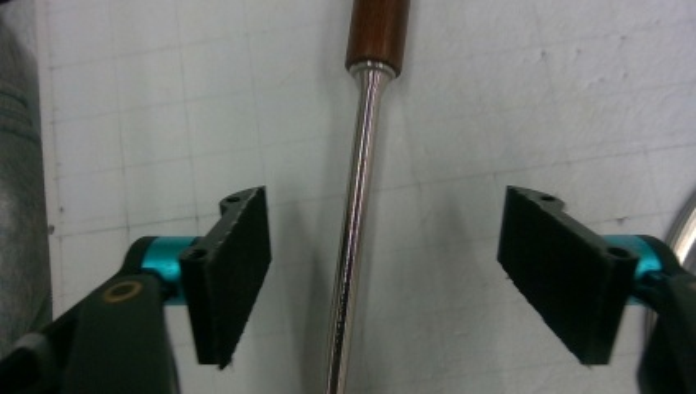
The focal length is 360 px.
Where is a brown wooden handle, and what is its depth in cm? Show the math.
Location: (375, 35)
Opposite edges: (349, 30), (405, 38)
Apparent span = √((405 - 349)² + (38 - 30)²) = 57 px
Physical span ≈ 1.7 cm
Depth = focal length × physical span / apparent span = 360 × 1.7 / 57 = 10.7 cm
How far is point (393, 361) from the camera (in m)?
0.11
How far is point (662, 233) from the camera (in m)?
0.11
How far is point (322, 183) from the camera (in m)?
0.12
